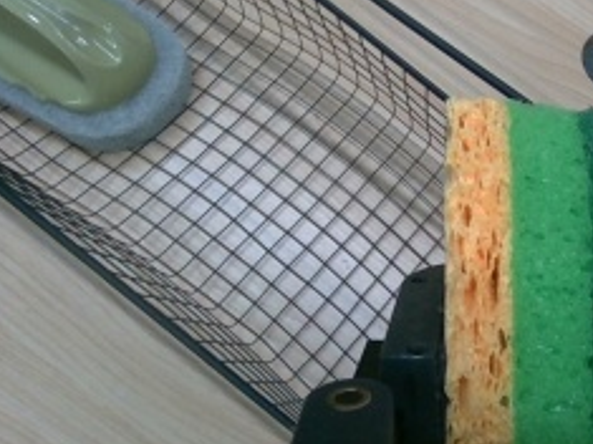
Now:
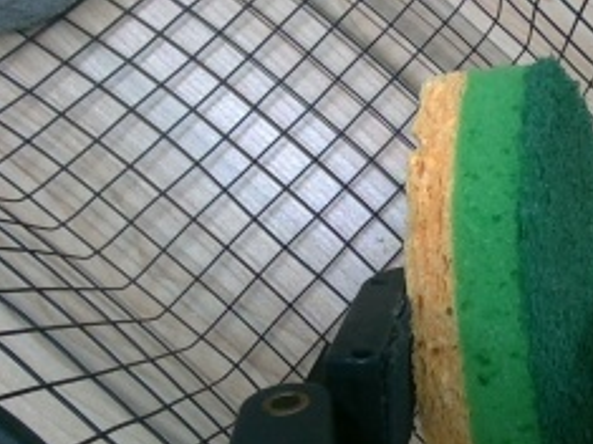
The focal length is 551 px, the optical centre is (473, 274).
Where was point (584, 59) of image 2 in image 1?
hidden
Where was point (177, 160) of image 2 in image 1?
[222, 218]
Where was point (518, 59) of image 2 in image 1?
[427, 150]
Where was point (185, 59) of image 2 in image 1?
[225, 159]
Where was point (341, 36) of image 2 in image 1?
[319, 141]
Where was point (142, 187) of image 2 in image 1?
[202, 235]
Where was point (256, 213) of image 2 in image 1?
[270, 247]
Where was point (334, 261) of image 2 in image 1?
[317, 274]
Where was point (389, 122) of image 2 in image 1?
[349, 191]
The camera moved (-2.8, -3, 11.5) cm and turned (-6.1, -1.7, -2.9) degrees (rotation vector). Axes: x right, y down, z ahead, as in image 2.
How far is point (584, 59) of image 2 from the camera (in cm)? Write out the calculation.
Same point in image 1: hidden, so can't triangulate
Depth: about 19.5 cm
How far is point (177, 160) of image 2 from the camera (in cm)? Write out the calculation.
Same point in image 1: (222, 218)
Lens distortion: small
With the camera's turn undone = (222, 218) rotated by (6.1, 1.7, 2.9) degrees = (242, 147)
Shift in x = 242 - 177 = 65 px
Pixels from centre = 242 - 473 = -231 px
Depth = (focal length * move right - pixels from centre * move ahead) / shift = (551 * (-2.8) - (-231) * 11.5) / 65 = (-1542.8 - (-2656.5)) / 65 = 1113.7 / 65 = 17.1 cm
